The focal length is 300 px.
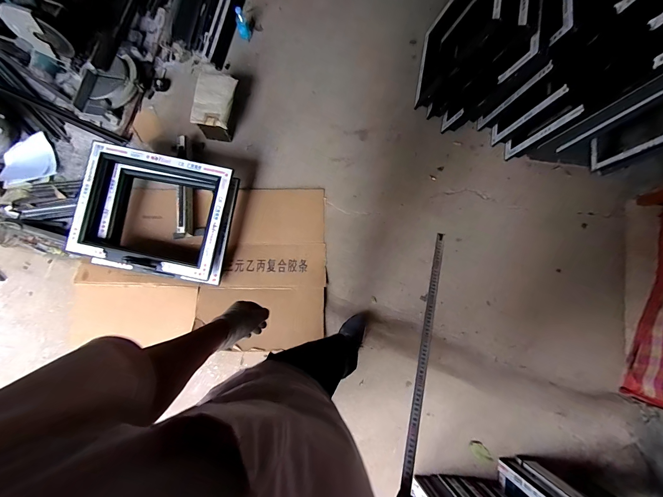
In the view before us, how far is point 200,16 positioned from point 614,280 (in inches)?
104.50

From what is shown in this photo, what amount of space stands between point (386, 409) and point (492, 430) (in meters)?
0.471

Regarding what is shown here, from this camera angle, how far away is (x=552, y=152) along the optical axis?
61.54 inches

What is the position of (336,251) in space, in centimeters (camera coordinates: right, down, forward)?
(2.8, 1.6, 150.9)

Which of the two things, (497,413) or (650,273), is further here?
(650,273)

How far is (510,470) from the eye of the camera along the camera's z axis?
122.8 centimetres

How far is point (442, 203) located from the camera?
154.3 cm

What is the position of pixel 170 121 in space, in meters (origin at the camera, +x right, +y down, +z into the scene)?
(-0.938, -0.736, 1.742)

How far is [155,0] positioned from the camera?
183.8 centimetres

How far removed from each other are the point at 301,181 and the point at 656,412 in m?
1.833

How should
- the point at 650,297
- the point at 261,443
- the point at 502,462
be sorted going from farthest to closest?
1. the point at 650,297
2. the point at 502,462
3. the point at 261,443

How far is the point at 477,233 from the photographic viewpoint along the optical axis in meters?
1.537

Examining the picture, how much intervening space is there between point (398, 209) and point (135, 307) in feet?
4.553

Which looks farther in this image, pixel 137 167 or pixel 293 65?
pixel 293 65

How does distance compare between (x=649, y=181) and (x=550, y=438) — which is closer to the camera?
(x=550, y=438)

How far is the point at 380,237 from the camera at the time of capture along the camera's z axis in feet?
5.007

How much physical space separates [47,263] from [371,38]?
2112 mm

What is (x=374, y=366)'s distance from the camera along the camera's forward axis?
1.354 meters

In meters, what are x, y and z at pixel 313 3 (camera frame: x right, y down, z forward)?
(-0.105, -1.424, 1.739)

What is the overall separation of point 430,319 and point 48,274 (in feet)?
5.974

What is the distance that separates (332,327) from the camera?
4.521 feet

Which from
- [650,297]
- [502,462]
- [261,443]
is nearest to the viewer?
[261,443]

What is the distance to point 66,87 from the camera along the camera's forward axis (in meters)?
1.719
